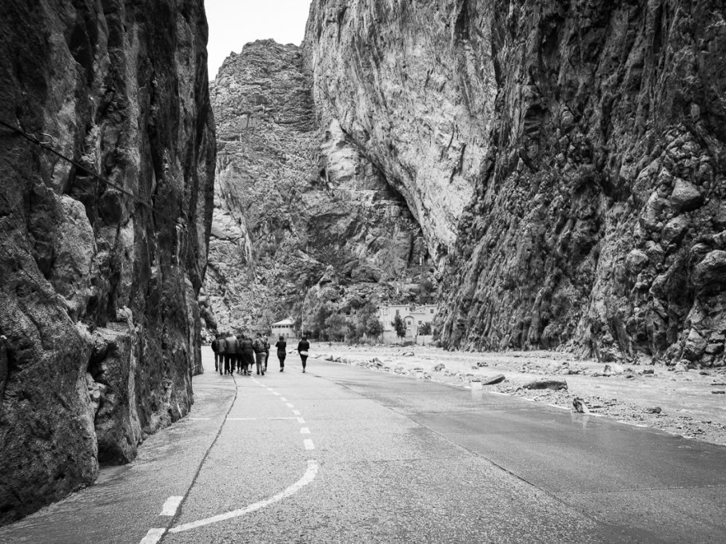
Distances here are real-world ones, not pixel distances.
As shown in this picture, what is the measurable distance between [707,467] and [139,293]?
8016 mm

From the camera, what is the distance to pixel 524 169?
4640 cm

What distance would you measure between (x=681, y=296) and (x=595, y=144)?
1580 cm

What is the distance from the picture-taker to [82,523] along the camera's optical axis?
14.4 ft

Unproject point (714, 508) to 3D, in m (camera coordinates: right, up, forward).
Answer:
(3.04, -2.05, 4.82)

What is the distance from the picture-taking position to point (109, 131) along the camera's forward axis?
7.95 m

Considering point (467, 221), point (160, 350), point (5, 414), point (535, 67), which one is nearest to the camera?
point (5, 414)

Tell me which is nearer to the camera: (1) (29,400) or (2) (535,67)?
(1) (29,400)

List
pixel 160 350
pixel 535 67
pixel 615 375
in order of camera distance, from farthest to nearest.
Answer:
pixel 535 67 > pixel 615 375 > pixel 160 350

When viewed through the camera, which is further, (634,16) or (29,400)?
(634,16)

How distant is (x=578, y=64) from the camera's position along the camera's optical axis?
4070 centimetres

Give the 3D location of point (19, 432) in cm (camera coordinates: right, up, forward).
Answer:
(-280, -131, 441)

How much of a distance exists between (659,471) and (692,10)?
2916 cm

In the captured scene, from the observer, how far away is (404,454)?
7.06 metres

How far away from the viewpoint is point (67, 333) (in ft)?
17.1

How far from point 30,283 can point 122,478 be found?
8.02ft

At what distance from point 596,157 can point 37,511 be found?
3903cm

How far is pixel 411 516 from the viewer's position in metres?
4.60

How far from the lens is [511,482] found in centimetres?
563

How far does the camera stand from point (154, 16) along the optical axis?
10756 millimetres

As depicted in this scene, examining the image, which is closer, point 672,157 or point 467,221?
point 672,157

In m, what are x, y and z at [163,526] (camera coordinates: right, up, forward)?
(-1.59, -2.04, 4.36)

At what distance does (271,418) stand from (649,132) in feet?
94.4
